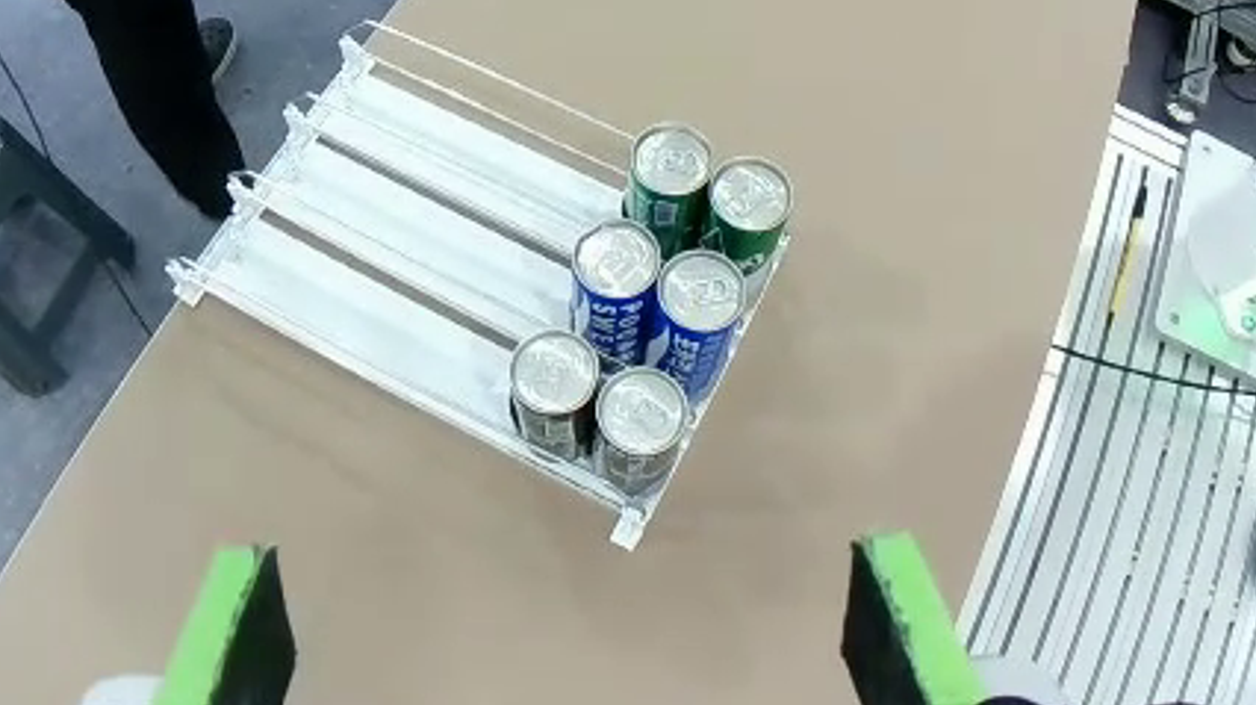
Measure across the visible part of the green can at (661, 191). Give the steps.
Real span ≈ 4.7 cm
Edge pixels: (629, 189), (706, 195)
Span in pixels = √((706 − 629)² + (195 − 189)²) = 77 px
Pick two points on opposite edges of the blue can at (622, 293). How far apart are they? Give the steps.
Real span ≈ 4.4 cm
Edge pixels: (576, 293), (653, 293)
Span in pixels = 653 − 576 = 77 px
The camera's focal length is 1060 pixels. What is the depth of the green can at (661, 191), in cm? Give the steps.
Distance from the camera = focal length × real span / span in pixels = 1060 × 4.7 / 77 = 64.7 cm
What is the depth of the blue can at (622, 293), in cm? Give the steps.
Distance from the camera = focal length × real span / span in pixels = 1060 × 4.4 / 77 = 60.6 cm
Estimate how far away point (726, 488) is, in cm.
69.3
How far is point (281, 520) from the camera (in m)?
0.679
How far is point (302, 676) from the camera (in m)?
0.631
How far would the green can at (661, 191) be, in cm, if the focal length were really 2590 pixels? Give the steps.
Distance from the camera = focal length × real span / span in pixels = 2590 × 4.7 / 77 = 158.1 cm
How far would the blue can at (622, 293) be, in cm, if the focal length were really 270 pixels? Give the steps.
Distance from the camera = focal length × real span / span in pixels = 270 × 4.4 / 77 = 15.4 cm
